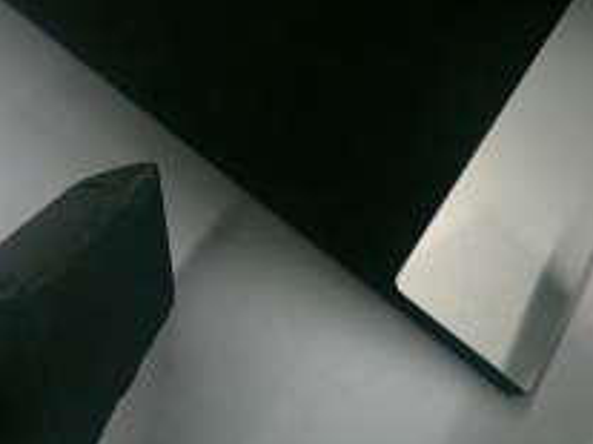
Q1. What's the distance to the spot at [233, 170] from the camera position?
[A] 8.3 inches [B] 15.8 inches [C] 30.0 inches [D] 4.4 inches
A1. [D] 4.4 inches

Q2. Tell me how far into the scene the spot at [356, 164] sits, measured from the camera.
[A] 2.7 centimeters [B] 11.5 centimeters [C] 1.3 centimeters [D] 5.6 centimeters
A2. [B] 11.5 centimeters

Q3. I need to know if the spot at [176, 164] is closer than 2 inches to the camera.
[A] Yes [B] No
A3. [B] No

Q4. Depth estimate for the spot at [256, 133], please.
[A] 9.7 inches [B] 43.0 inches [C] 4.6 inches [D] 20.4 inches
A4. [C] 4.6 inches

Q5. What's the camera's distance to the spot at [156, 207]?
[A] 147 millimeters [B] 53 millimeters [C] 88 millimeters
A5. [C] 88 millimeters

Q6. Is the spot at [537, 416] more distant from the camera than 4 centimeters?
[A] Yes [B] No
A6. [A] Yes

